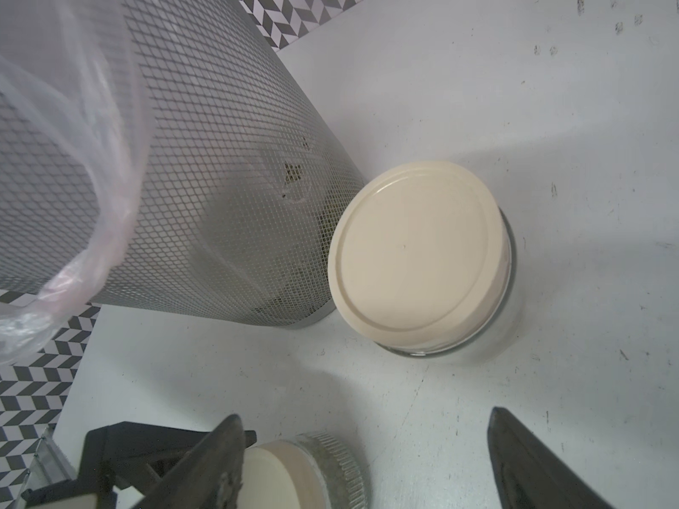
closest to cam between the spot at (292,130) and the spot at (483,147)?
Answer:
the spot at (292,130)
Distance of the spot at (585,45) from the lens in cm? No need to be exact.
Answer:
~23 centimeters
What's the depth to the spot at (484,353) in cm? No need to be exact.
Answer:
~19 centimeters
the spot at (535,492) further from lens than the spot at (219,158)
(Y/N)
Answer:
N
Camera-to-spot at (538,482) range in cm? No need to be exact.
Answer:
~7 centimeters
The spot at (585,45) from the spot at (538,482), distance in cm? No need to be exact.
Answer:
~31 centimeters
